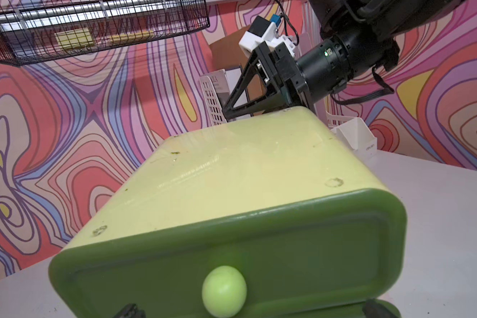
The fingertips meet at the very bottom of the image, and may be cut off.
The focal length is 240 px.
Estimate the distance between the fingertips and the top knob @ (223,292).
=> 1.1 inches.
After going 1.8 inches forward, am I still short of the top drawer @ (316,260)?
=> No.
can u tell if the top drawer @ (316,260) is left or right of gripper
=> Right.
